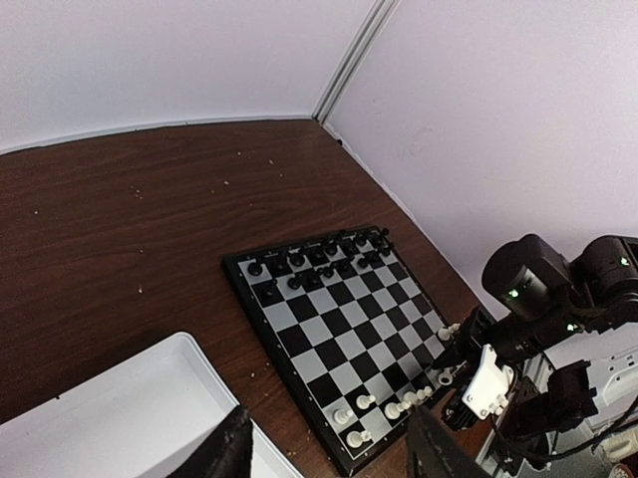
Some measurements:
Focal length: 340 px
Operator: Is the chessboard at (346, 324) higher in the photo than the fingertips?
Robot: yes
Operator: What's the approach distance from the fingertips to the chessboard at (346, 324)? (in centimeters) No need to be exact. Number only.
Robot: 27
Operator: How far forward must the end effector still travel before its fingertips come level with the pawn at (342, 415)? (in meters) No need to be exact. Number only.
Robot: 0.15
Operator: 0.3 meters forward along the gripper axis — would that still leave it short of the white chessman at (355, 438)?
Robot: no
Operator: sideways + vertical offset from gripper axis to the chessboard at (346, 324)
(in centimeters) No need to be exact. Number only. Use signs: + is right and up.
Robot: [2, -16]
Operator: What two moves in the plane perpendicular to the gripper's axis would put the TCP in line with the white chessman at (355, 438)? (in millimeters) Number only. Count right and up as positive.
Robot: [26, -217]
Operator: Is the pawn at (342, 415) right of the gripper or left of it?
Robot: right
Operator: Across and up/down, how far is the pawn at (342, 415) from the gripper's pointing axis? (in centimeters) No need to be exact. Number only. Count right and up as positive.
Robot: [1, -20]
